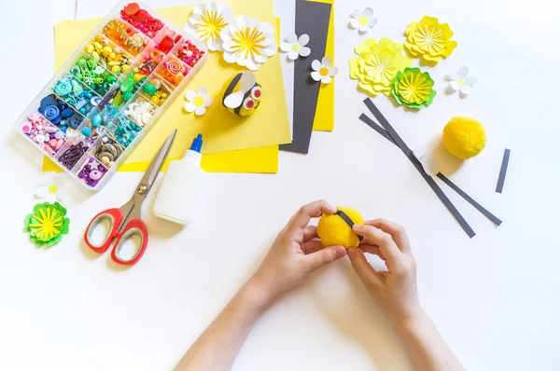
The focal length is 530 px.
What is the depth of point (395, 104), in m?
0.702
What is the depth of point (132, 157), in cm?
67.7
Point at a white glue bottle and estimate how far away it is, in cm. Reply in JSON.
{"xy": [181, 186], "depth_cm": 64.9}
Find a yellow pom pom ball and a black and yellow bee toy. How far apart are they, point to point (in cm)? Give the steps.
Yellow pom pom ball: at (339, 228), depth: about 61.2 cm
Black and yellow bee toy: at (242, 94), depth: about 64.8 cm
Offset across the image: about 19.8 cm
Depth offset = 64.8 - 61.2 = 3.6 cm
Straight-line distance = sqrt(offset across the image^2 + depth offset^2) = sqrt(19.8^2 + 3.6^2) = 20.1 cm
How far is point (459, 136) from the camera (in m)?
0.663
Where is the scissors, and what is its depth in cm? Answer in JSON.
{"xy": [129, 214], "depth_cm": 65.3}
